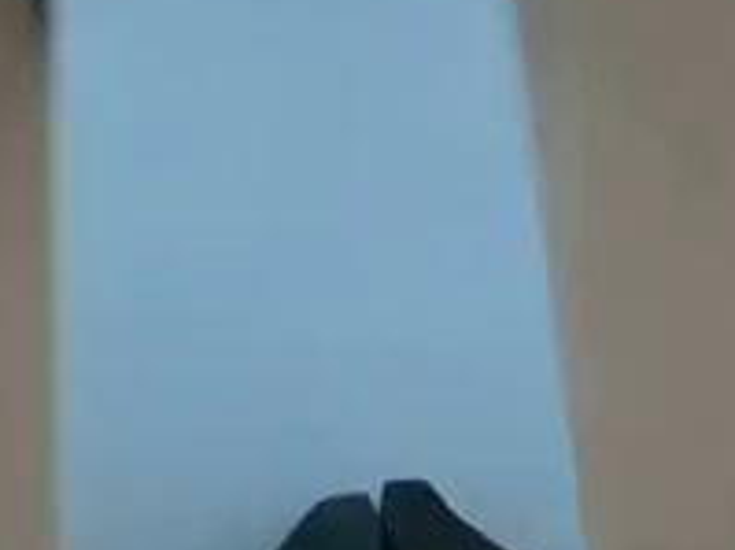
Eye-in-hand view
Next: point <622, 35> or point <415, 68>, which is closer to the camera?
It's point <415, 68>.
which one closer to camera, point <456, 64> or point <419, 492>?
Point <419, 492> is nearer.
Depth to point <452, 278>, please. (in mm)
Close to 117 mm.
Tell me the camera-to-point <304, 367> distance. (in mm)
Close to 110 mm.
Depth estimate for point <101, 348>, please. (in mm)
About 107 mm from the camera.
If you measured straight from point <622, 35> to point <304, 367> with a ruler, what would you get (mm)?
Roughly 98 mm in a straight line.
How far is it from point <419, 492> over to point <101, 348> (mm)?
About 31 mm apart.
